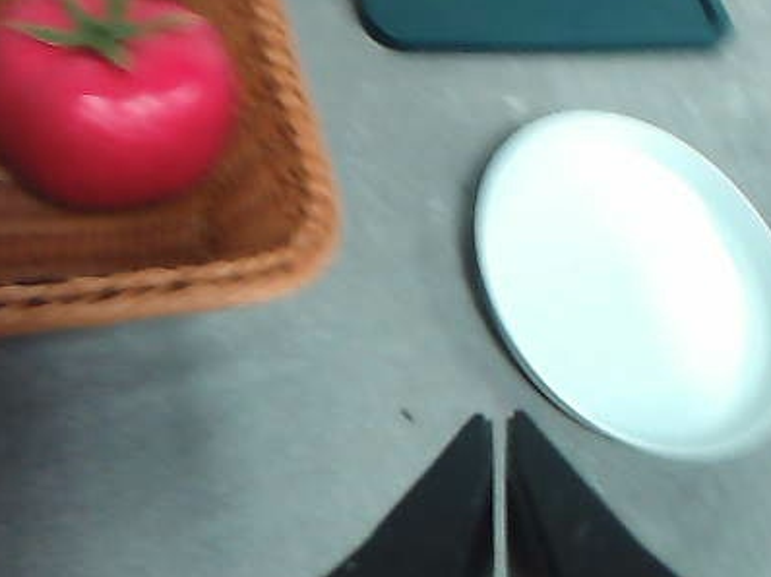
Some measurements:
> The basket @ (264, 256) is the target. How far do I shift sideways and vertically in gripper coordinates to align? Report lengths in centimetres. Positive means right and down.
[-8.1, 4.2]
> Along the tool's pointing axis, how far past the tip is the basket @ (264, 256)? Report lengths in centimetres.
17.0
